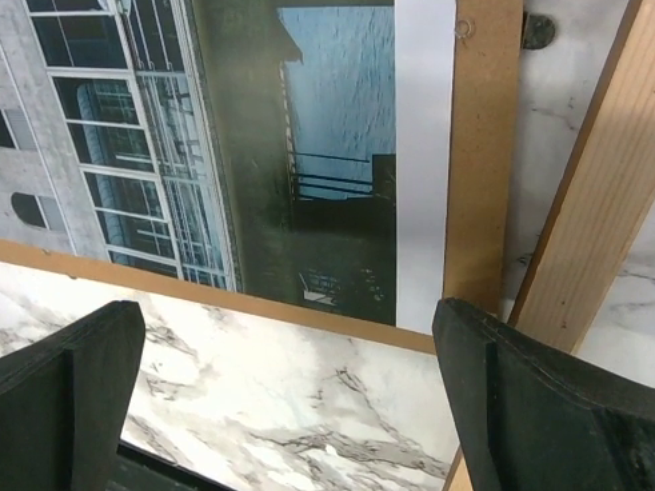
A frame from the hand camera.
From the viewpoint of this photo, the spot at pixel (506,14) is 11.5 cm away.
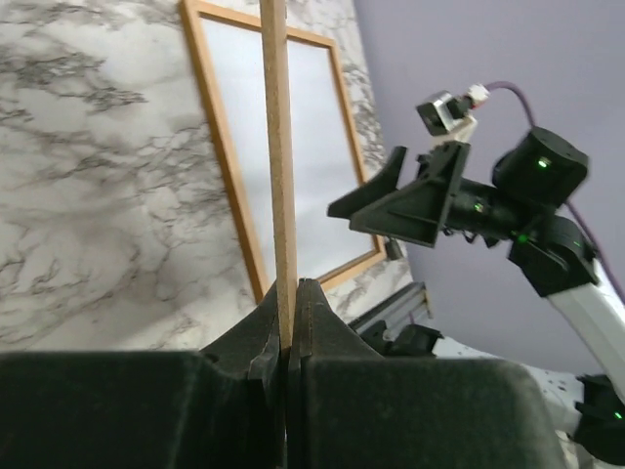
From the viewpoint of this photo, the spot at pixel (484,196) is 40.5 cm away.
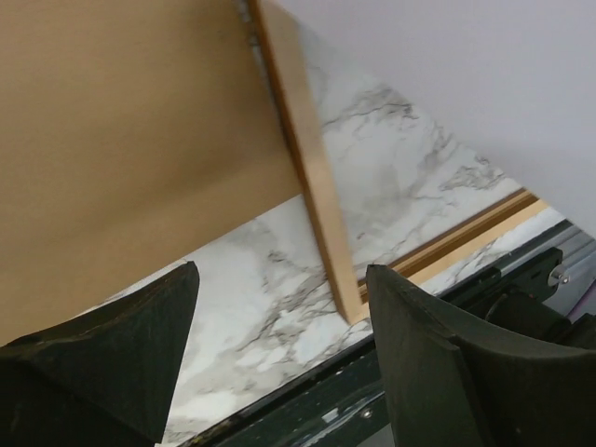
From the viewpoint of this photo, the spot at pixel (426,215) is 30.4 cm away.
